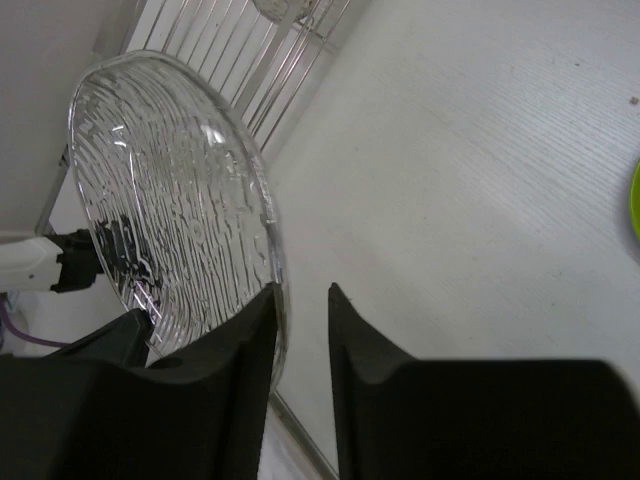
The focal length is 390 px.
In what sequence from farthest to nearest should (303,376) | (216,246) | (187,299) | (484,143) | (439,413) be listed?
(303,376), (484,143), (187,299), (216,246), (439,413)

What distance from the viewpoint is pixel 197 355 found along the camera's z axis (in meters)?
0.08

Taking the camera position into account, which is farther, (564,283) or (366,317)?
(366,317)

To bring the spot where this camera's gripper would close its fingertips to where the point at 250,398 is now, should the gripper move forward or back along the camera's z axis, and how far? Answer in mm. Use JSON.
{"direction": "back", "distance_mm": 55}

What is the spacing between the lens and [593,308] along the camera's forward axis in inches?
13.05

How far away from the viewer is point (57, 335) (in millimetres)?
843

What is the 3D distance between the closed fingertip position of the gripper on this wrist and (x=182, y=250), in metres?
0.08

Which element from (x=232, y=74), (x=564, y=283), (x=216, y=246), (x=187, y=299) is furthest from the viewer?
(x=232, y=74)

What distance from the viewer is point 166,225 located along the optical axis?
0.19 meters

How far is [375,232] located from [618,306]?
0.23 metres

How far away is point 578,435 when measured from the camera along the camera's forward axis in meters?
0.03

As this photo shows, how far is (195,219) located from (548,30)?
0.36m

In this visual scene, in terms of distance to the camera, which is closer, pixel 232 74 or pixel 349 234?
pixel 349 234

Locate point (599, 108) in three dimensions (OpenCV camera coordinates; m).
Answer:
(0.239, -0.118, 0.331)

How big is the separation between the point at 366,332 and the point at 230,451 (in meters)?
0.04

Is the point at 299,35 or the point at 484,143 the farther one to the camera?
the point at 299,35

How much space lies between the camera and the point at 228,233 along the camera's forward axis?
0.557ft

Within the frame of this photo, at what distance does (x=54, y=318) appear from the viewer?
0.85 metres

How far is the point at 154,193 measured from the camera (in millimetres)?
191

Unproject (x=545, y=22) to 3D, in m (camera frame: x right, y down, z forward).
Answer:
(0.205, -0.204, 0.353)

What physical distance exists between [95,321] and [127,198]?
0.67 meters

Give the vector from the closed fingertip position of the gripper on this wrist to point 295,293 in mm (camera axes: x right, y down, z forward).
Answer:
(-25, 44, 353)

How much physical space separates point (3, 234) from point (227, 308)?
0.93 m

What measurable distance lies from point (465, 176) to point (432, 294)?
0.12m

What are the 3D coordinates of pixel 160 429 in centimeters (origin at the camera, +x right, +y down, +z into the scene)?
(-2.1, 2.4, 5.0)

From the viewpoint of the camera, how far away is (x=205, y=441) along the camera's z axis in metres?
0.06

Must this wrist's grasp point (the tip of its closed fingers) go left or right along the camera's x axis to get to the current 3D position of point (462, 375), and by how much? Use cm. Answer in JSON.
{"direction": "right", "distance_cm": 1.8}
